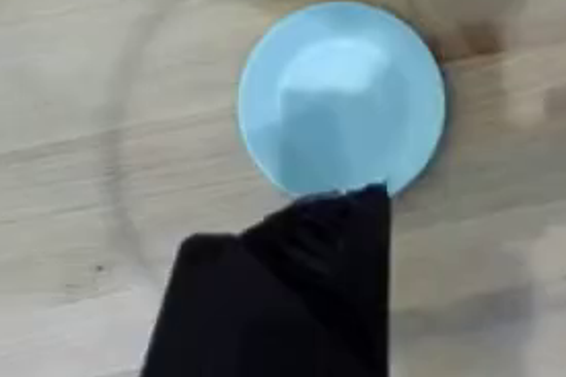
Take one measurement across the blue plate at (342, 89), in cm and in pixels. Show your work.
Real size ≈ 11.4 cm
Edges: (239, 98), (443, 98)
Apparent size = 443 - 239 = 204 px
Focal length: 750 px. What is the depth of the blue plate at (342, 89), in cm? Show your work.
Distance from the camera = focal length * real size / apparent size = 750 * 11.4 / 204 = 41.9 cm
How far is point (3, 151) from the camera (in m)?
0.419
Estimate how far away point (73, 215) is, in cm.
42.5
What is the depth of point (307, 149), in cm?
42.5
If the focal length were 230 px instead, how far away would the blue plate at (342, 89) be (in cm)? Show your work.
Distance from the camera = focal length * real size / apparent size = 230 * 11.4 / 204 = 12.9 cm
